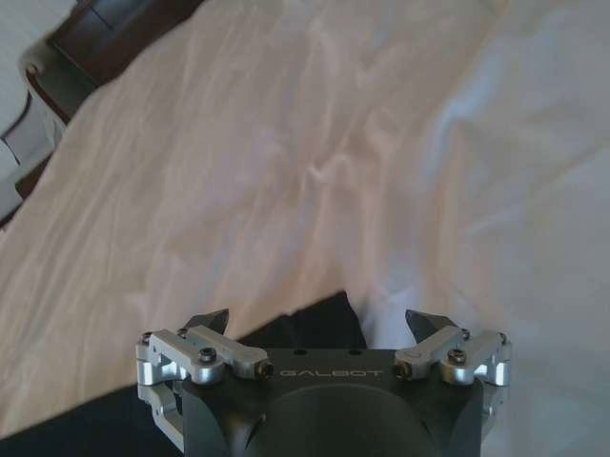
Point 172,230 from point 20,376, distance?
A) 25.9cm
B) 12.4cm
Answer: A
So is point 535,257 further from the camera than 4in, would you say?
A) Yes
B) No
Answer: A
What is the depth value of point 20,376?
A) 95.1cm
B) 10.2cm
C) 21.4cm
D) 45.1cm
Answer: D
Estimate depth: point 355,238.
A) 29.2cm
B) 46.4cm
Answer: A
